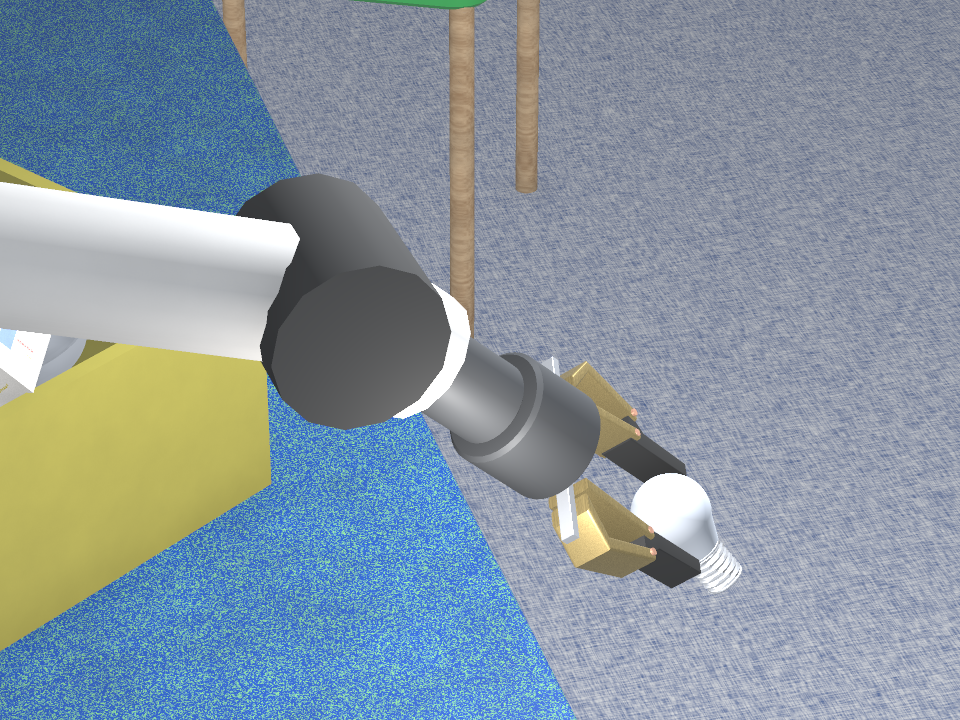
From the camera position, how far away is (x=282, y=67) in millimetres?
4118

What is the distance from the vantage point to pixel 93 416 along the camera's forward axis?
6.375ft

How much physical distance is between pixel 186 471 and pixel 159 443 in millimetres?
41

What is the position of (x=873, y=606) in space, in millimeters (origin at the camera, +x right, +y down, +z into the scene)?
(404, 253, 3062)

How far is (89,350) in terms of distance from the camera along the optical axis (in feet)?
7.14

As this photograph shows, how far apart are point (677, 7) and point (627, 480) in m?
1.22

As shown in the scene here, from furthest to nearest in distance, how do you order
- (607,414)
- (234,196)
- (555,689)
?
(234,196) > (555,689) > (607,414)

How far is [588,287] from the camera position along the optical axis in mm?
3610

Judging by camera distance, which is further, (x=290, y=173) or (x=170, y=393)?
(x=290, y=173)

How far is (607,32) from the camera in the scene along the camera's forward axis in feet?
13.83

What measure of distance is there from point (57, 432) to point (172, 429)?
0.11 metres

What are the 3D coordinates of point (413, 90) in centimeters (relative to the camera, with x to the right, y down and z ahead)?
(-9.0, -36.6, 405.9)

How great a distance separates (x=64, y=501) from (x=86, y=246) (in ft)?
1.58

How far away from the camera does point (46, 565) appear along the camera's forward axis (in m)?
1.96

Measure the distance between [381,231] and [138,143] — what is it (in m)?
1.03

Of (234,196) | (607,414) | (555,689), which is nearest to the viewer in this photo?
(607,414)

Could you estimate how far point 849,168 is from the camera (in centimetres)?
387.0

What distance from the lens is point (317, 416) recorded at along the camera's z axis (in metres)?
1.56

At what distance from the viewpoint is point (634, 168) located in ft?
12.69

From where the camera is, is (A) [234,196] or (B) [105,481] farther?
(A) [234,196]

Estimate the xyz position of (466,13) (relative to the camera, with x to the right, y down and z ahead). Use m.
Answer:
(-0.015, -0.380, 3.272)

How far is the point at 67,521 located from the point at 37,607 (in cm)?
6.1
